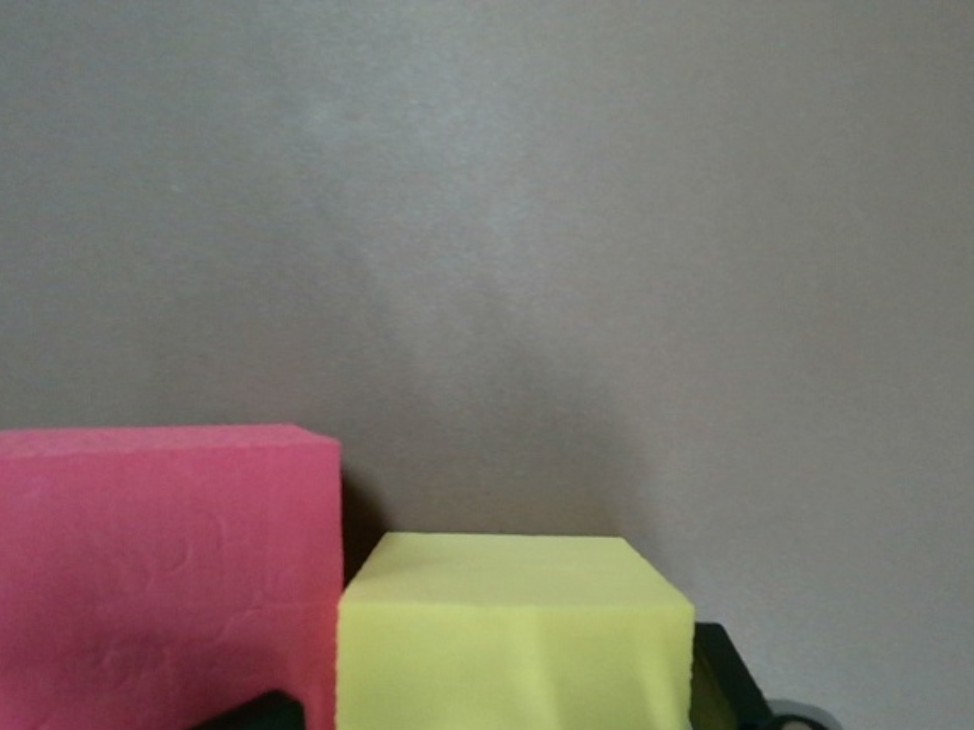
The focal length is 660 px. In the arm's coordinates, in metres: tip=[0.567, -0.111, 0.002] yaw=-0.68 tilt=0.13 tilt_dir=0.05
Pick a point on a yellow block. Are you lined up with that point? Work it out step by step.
Yellow block: pixel (515, 672)
Spot straight below the gripper: (493, 664)
Error right in the picture ~ 0.002 m
Error up in the picture ~ 0.016 m
Picture right, in the arm's axes = (cos(yaw), sin(yaw)) = (cos(-0.68), sin(-0.68)) = (0.778, -0.629)
Picture up, in the arm's axes = (-sin(yaw), cos(yaw)) = (0.629, 0.778)
Move = error right * picture right + error up * picture up = 0.002 * (0.778, -0.629) + 0.016 * (0.629, 0.778) = (0.012, 0.011) m
Target = tip + move = (0.567, -0.111) + (0.012, 0.011) = (0.579, -0.100) m
Length of the move = sqrt(0.012**2 + 0.011**2) = 0.016 m
Lined up (within 0.02 m)? 0.016 < 0.02, so yes
